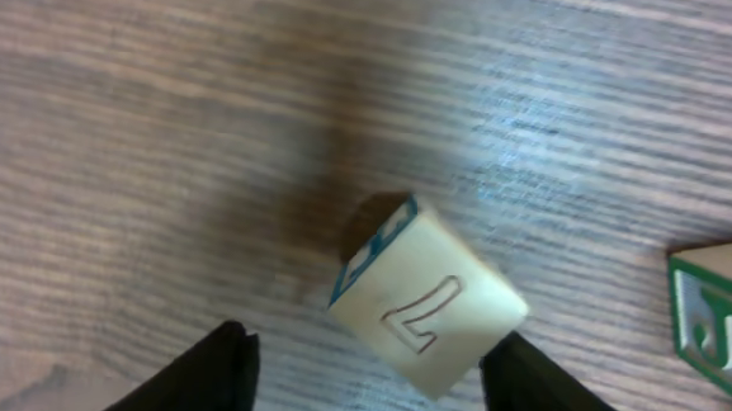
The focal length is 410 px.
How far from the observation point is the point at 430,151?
111mm

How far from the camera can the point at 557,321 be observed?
4.50 inches

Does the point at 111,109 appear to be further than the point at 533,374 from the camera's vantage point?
Yes

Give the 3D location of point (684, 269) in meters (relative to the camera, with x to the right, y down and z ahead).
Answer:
(0.078, 0.016, 0.101)

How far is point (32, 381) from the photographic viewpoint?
130mm

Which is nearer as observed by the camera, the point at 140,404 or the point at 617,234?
the point at 140,404

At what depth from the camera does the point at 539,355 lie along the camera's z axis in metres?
0.078

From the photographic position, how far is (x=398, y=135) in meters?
0.110

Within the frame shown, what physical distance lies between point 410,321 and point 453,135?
2.08 inches

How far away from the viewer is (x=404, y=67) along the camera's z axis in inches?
4.25

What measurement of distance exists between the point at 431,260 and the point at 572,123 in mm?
59

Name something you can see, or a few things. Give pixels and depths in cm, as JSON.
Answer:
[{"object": "green-edged cube", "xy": [718, 320], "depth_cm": 9.3}]

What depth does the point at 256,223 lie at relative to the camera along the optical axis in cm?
11.7

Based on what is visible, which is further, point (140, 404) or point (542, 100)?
point (542, 100)

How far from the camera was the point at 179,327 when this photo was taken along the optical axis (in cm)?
12.3

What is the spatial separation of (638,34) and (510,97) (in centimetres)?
3.4

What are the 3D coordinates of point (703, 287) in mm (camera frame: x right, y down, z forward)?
(77, 19, 96)

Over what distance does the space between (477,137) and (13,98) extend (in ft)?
0.435
